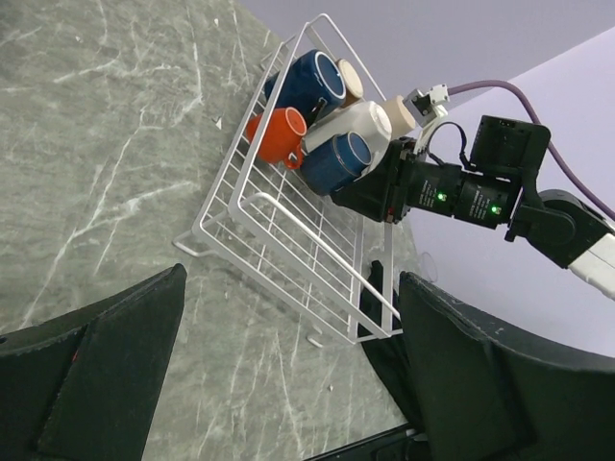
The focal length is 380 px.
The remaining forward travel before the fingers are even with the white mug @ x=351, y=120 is 37.5 centimeters.
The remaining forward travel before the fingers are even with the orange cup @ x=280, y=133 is 29.7 centimeters.
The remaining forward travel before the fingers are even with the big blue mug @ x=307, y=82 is 38.2 centimeters.
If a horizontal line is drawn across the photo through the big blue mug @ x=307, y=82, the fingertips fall below it.
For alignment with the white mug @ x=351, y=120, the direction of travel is right.
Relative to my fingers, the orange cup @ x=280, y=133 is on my left.
